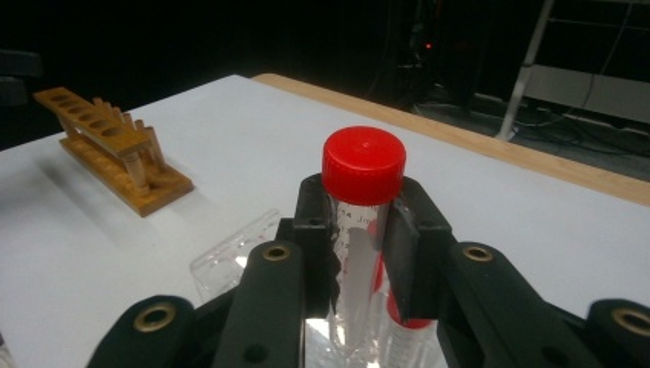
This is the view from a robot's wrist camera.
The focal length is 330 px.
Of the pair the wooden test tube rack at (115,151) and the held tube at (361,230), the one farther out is the wooden test tube rack.
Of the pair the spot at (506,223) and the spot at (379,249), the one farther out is the spot at (506,223).
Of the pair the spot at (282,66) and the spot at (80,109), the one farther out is the spot at (282,66).
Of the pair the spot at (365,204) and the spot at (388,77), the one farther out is the spot at (388,77).
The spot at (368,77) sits 166 cm from the camera.
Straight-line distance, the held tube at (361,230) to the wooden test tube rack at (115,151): 32 cm.
